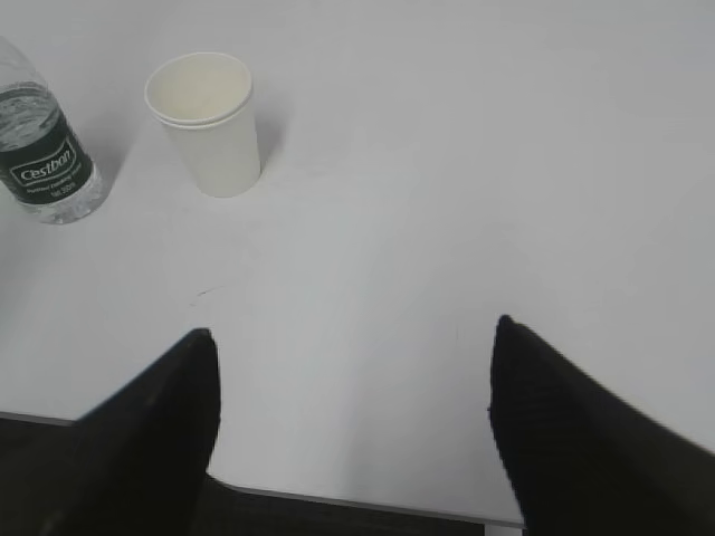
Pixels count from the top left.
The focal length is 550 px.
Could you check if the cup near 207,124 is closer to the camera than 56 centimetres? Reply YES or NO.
YES.
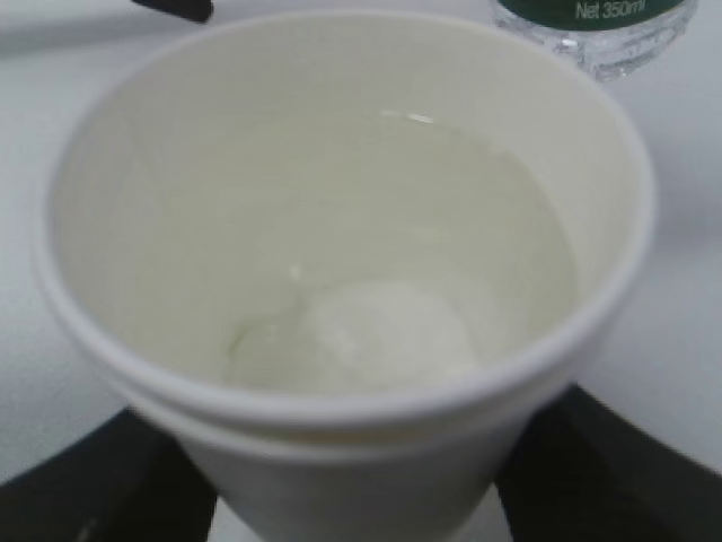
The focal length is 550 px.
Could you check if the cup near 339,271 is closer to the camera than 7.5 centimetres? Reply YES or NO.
NO.
